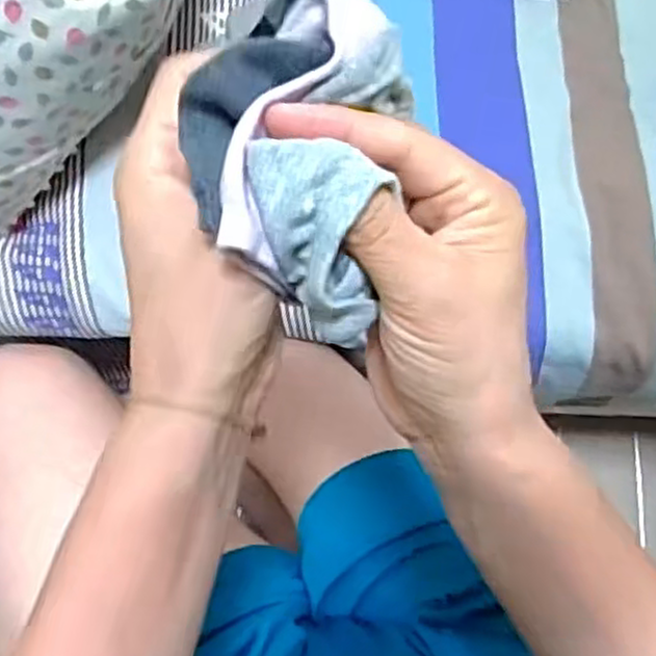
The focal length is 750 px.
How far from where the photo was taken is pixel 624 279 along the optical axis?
1.933 feet

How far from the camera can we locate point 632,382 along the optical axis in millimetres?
640

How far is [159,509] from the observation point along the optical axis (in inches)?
10.21

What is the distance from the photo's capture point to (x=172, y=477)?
0.26m

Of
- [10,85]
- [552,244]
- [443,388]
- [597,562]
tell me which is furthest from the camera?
[552,244]

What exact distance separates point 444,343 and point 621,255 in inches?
17.25

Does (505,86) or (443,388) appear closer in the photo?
(443,388)

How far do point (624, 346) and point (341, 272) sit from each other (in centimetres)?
43.6

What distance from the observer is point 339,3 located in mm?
214

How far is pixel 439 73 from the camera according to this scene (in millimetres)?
636

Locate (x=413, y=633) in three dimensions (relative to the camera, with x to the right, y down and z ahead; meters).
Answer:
(0.053, 0.181, 0.455)

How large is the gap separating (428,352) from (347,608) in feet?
1.13

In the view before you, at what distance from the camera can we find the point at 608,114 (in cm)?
61.8

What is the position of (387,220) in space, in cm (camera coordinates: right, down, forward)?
(1.7, -3.0, 20.8)

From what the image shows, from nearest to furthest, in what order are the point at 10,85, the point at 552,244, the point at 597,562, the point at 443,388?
the point at 443,388 < the point at 597,562 < the point at 10,85 < the point at 552,244

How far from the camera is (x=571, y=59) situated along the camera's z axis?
646mm

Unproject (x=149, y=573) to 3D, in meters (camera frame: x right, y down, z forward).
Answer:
(-0.058, 0.081, 0.267)

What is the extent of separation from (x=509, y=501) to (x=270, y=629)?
12.04 inches

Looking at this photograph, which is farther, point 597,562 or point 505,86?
point 505,86

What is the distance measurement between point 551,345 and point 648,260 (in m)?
0.11

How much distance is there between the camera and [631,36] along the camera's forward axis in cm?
64.5

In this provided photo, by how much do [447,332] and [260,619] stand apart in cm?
35.7

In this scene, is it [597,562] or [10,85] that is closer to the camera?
[597,562]
